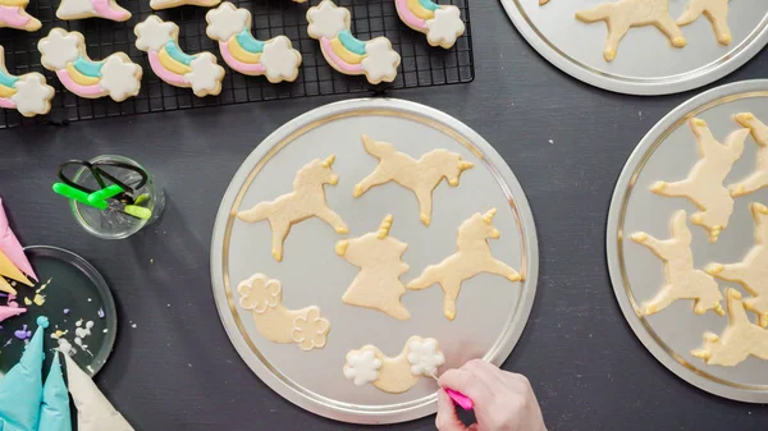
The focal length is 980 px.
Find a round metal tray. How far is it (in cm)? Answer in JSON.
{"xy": [332, 275], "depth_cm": 98.8}
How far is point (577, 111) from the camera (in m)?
1.00
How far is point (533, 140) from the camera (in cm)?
99.5
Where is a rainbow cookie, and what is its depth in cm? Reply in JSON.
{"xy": [87, 69], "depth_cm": 96.1}
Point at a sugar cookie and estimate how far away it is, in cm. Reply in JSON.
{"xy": [708, 178], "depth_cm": 98.2}
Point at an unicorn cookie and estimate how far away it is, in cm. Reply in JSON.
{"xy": [466, 261], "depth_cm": 98.2}
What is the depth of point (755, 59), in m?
0.99
